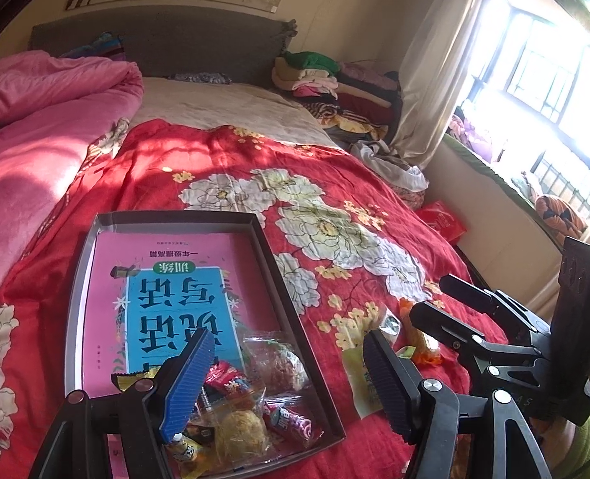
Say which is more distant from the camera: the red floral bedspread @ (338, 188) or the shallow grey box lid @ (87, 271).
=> the red floral bedspread
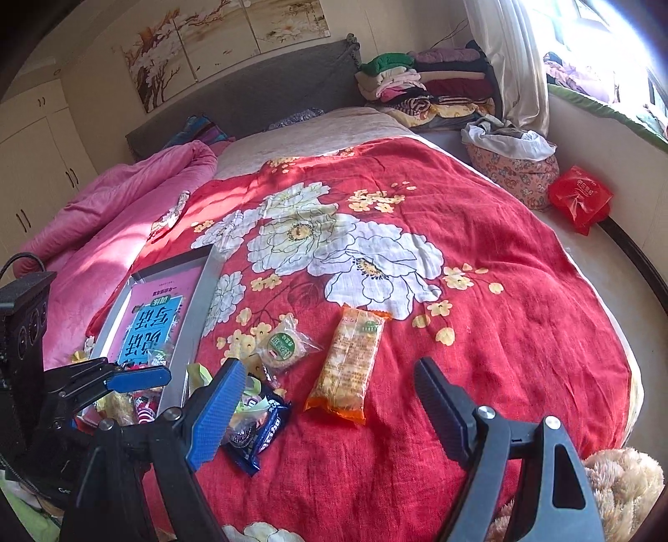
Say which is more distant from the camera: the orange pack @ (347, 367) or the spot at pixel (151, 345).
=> the spot at pixel (151, 345)
